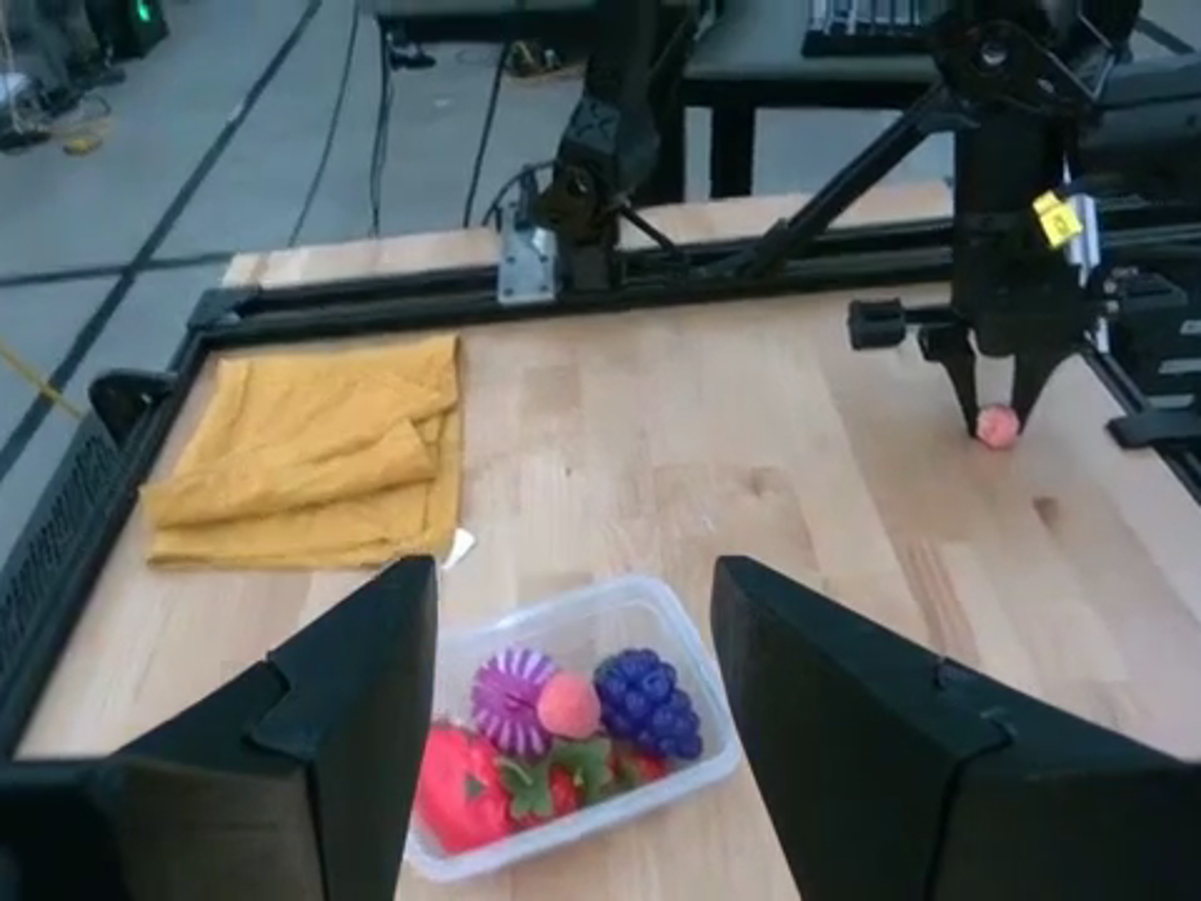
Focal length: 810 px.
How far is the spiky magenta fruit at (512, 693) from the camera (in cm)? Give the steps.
Actual size ≈ 5.5 cm
Endpoints: (505, 755), (519, 648)
Size in the image = √((519 − 505)² + (755 − 648)²) = 108 px
Distance = focal length × actual size ÷ size in the image = 810 × 5.5 ÷ 108 = 41.2 cm
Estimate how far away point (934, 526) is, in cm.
51.3
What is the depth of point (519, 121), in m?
3.20
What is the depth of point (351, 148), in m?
3.28
